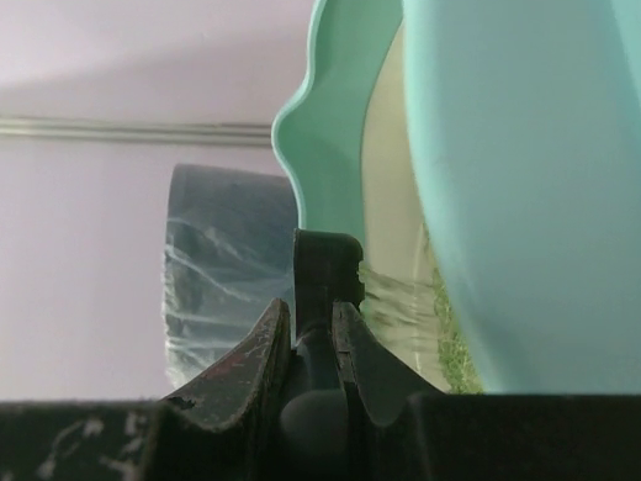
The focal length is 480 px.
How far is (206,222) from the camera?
455 mm

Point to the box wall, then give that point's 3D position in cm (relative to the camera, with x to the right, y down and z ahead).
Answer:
(528, 164), at (6.3, -2.3, 14.4)

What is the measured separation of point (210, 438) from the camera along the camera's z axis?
4.5 cm

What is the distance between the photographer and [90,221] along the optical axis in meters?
0.894

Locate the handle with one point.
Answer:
(326, 312)

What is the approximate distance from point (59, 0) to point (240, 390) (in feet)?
2.468

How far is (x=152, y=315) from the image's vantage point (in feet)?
2.848

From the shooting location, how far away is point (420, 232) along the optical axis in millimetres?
458

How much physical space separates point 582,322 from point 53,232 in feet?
3.046

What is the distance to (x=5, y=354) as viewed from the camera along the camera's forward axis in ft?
2.642

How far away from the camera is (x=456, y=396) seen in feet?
0.115

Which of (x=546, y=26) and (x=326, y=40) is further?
(x=326, y=40)

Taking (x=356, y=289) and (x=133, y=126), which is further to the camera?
(x=133, y=126)

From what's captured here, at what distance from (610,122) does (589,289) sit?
0.176ft

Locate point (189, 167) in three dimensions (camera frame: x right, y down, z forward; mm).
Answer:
(-139, -78, 516)

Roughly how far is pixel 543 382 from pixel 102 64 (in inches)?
33.02

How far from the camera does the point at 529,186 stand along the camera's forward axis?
142mm

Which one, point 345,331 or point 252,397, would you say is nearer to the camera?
point 252,397

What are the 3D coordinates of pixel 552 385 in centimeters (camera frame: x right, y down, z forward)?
(6.3, 3.9, 12.8)
